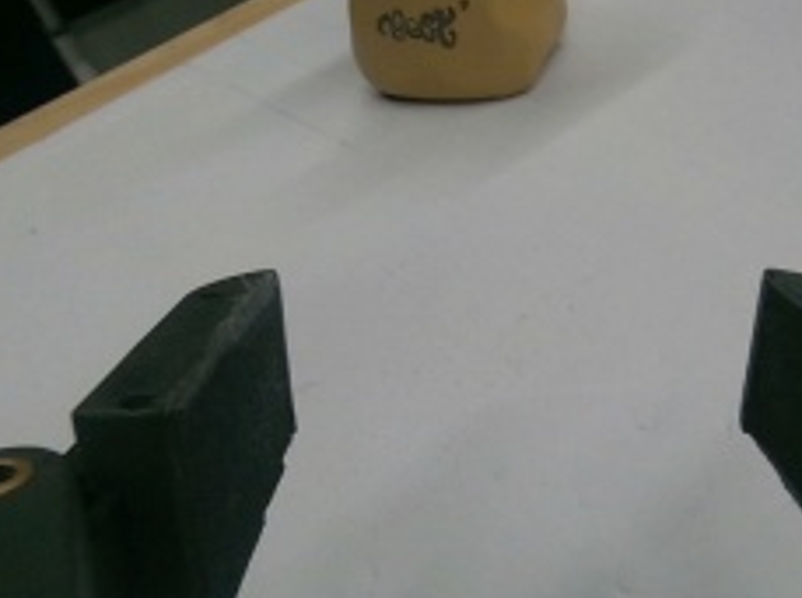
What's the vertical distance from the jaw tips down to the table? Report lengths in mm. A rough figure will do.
68
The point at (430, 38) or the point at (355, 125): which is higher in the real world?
point at (430, 38)
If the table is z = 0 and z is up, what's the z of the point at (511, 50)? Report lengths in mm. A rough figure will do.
19
